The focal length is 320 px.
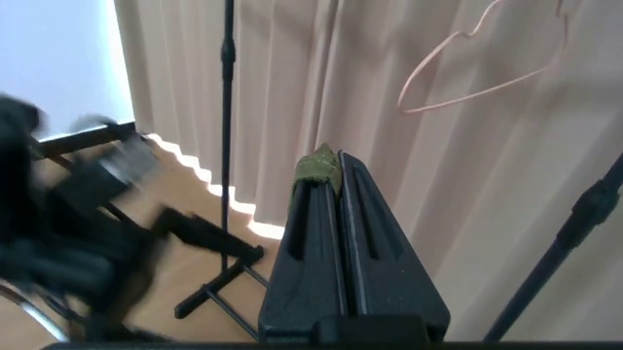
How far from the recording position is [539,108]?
0.63 m

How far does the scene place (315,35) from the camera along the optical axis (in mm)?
838

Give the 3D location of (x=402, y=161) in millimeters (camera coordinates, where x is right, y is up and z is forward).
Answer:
(252, 40, 853)

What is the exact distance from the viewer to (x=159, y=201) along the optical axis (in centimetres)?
142.9

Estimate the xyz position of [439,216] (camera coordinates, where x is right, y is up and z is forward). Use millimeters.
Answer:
(363, -110, 878)

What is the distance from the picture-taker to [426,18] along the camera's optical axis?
66.7 cm

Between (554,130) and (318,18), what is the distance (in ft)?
1.94

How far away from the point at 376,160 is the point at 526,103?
381 millimetres

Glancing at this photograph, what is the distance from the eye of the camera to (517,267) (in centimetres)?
81.0

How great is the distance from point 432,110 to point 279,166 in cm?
56.2

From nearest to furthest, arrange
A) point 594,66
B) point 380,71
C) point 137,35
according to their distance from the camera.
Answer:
1. point 594,66
2. point 380,71
3. point 137,35

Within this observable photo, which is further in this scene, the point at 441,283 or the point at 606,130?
the point at 441,283

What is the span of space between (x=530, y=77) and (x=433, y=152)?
0.26m

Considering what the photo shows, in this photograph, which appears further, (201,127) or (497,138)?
(201,127)

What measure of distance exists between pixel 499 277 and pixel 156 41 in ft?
4.58

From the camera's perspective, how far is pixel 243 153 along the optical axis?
123.2 centimetres

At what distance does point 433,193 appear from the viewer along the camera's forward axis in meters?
0.86

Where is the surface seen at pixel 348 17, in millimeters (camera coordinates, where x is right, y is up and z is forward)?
(96, 378, 750)

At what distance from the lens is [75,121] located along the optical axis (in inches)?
67.02

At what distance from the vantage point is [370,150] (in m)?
0.91

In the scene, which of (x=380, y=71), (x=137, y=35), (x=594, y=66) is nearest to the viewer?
(x=594, y=66)

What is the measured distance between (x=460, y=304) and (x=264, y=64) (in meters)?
0.97

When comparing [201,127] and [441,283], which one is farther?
[201,127]
